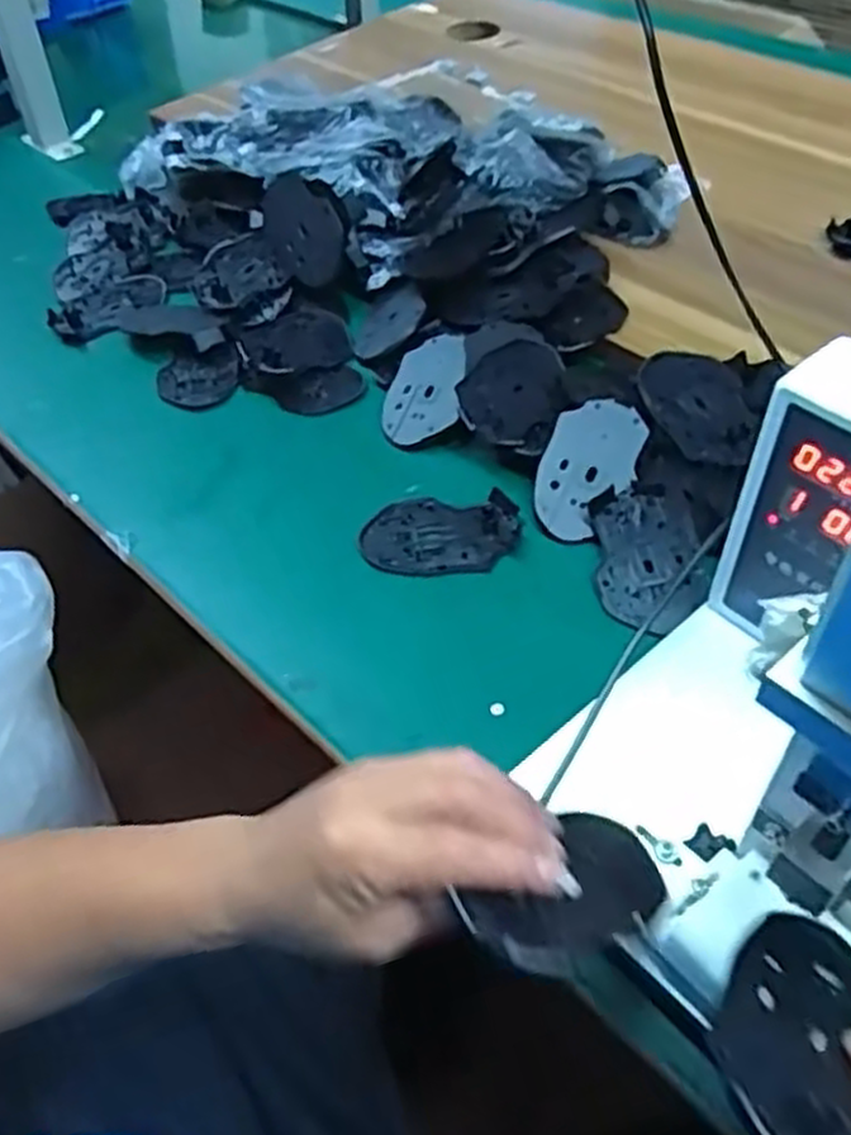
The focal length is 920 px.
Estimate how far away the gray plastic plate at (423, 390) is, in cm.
76.2
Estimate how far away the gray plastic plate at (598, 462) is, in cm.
67.6
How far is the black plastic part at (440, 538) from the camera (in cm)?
67.3
